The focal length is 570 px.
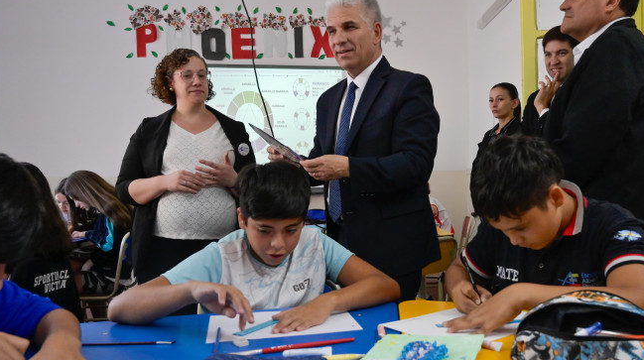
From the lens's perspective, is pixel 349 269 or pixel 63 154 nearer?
pixel 349 269

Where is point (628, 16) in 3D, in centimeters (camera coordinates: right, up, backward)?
(99, 53, -185)

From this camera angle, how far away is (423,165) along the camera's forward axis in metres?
1.82

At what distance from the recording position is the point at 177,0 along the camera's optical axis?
5384mm

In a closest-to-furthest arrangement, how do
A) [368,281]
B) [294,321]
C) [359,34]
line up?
1. [294,321]
2. [368,281]
3. [359,34]

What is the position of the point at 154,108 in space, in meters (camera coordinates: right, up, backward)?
(-1.58, 0.67, -5.43)

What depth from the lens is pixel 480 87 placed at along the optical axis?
5184mm

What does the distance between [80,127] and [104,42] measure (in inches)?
32.4

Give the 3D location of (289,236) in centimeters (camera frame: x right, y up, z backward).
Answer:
(-9, -15, -154)

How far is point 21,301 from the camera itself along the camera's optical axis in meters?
1.25

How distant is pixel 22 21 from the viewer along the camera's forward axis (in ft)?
17.3

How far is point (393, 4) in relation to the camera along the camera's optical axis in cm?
557

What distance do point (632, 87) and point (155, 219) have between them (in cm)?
174

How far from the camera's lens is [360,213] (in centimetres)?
187

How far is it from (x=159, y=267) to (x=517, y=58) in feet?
9.88

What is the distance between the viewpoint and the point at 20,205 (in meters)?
0.90

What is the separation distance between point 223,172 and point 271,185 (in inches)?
28.4

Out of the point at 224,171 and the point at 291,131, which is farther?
the point at 291,131

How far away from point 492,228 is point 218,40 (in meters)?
4.34

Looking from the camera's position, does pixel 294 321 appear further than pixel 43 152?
No

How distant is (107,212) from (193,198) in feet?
4.75

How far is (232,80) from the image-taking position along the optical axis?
17.6 ft

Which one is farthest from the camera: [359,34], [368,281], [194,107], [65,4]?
[65,4]
